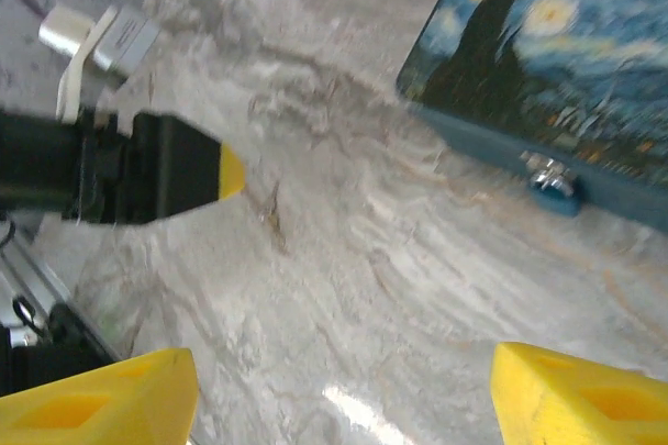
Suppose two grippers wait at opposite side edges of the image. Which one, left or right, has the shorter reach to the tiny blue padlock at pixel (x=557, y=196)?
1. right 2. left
1.

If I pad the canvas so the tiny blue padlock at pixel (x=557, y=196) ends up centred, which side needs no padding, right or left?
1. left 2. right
1.

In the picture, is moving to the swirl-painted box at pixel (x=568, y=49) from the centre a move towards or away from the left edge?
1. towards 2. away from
2.

